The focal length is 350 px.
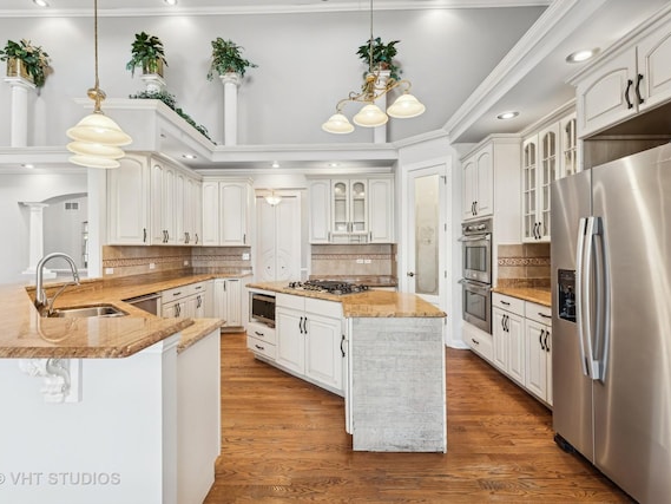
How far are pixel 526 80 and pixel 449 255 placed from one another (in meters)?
2.16

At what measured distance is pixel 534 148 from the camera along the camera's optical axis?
11.4 feet

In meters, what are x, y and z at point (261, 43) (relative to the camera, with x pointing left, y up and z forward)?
(1.20, 3.38, 5.71)

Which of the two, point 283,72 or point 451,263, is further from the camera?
point 283,72

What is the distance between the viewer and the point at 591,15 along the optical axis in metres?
1.95

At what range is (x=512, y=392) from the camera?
3143 mm

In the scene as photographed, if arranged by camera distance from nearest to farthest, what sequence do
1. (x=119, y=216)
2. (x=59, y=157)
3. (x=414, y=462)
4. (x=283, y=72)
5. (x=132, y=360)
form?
(x=132, y=360) < (x=414, y=462) < (x=119, y=216) < (x=59, y=157) < (x=283, y=72)

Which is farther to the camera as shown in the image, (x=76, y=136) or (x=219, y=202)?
(x=219, y=202)

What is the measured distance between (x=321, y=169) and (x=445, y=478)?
4.64 m

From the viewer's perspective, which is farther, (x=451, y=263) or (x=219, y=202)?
(x=219, y=202)

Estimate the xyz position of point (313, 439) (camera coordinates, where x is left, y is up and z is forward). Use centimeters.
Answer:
(15, -125, 236)

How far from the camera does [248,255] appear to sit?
19.5ft

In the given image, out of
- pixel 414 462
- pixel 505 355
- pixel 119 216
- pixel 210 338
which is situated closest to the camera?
pixel 210 338

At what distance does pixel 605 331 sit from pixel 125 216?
4363mm

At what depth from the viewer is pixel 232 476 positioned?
198 cm

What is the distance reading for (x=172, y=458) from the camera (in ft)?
4.05

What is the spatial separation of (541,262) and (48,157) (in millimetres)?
6456

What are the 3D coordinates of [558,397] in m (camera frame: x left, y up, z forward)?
(-1.41, -0.92, 2.27)

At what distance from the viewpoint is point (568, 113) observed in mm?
2959

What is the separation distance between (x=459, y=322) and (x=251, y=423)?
2810mm

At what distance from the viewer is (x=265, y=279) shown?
20.3 feet

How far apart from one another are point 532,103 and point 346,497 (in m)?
3.26

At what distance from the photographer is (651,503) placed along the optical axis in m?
1.61
